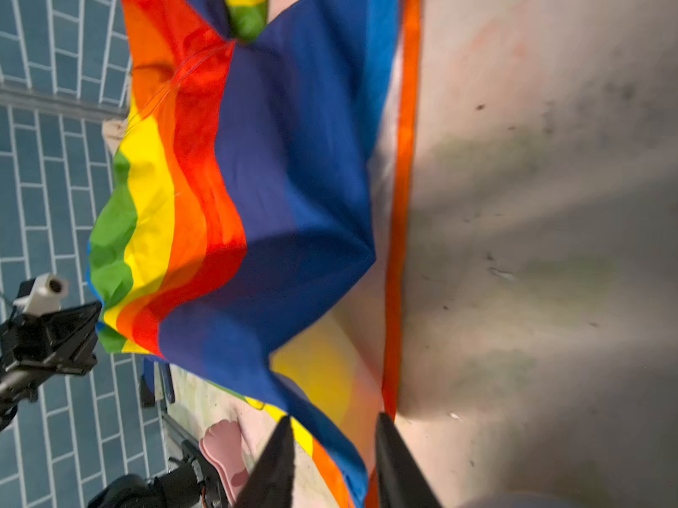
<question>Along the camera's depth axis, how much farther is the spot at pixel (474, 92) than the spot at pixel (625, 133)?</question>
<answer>3.5 cm</answer>
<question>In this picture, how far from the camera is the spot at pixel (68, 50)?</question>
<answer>55.3 cm</answer>
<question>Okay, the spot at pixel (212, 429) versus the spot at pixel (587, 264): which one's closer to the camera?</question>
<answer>The spot at pixel (587, 264)</answer>
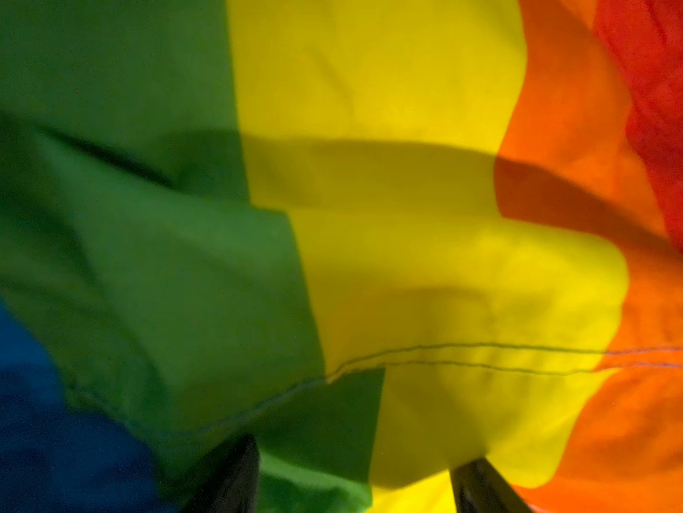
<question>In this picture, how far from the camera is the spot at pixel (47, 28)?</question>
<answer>6.9 cm</answer>
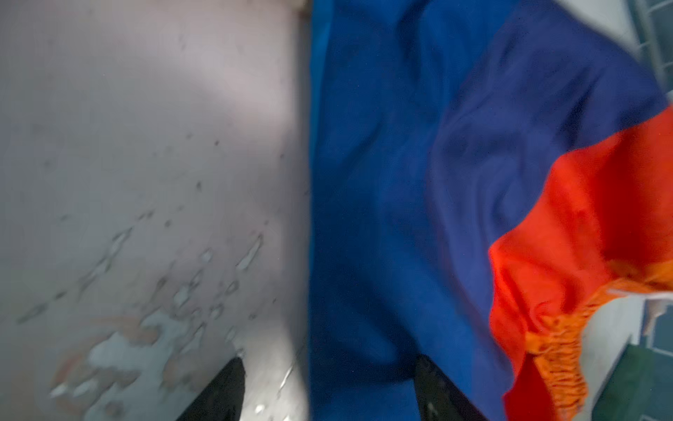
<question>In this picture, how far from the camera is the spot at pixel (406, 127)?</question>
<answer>10.8 cm</answer>
